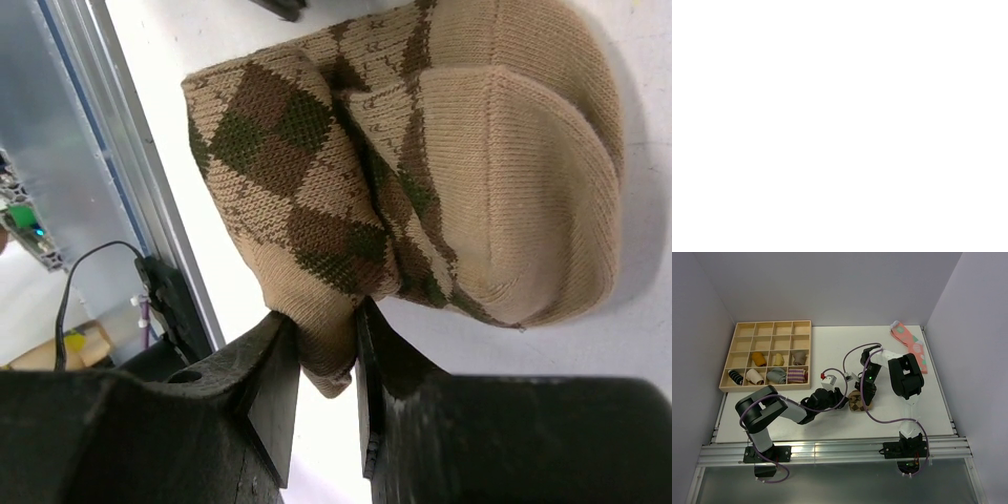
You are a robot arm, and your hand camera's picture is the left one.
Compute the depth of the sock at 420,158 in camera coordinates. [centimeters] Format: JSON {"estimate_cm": 8.8}
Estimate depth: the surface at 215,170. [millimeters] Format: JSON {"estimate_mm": 110}
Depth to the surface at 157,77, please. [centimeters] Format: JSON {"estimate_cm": 20.6}
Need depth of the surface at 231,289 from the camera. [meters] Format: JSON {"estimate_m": 0.259}
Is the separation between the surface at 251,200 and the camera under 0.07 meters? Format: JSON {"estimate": false}
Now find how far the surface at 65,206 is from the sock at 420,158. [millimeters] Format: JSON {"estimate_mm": 521}
